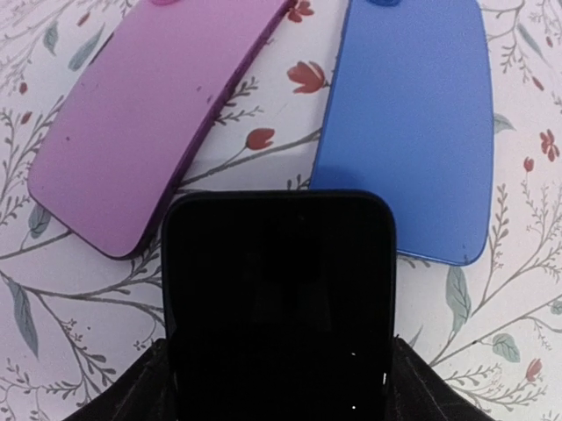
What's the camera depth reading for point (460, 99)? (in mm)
Maybe 102mm.

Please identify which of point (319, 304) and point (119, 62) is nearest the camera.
Point (319, 304), by the look of it.

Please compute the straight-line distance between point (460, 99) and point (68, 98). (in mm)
Around 169mm, point to point.

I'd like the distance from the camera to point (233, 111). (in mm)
Point (233, 111) sits about 110mm away.

